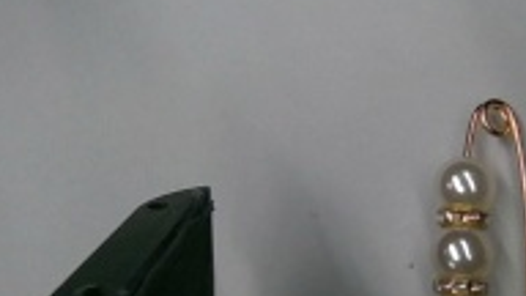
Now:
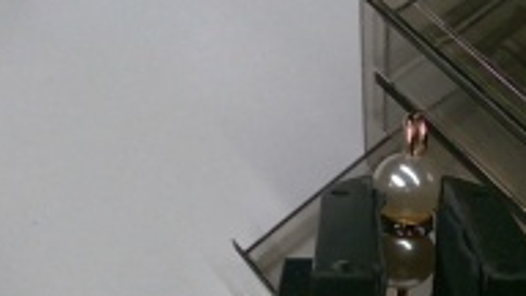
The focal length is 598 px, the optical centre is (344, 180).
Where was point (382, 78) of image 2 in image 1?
out of view
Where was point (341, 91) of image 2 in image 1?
out of view
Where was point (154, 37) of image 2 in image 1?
out of view
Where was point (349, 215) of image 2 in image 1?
on the gripper
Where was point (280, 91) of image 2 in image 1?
out of view
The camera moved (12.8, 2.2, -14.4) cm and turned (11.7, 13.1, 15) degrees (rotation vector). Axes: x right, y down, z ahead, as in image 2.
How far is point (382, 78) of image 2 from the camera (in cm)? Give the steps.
In image 1: out of view, so can't triangulate
Depth by eye ≈ 19.3 cm
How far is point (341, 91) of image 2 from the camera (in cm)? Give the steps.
In image 1: out of view, so can't triangulate
Depth by eye ≈ 27.4 cm
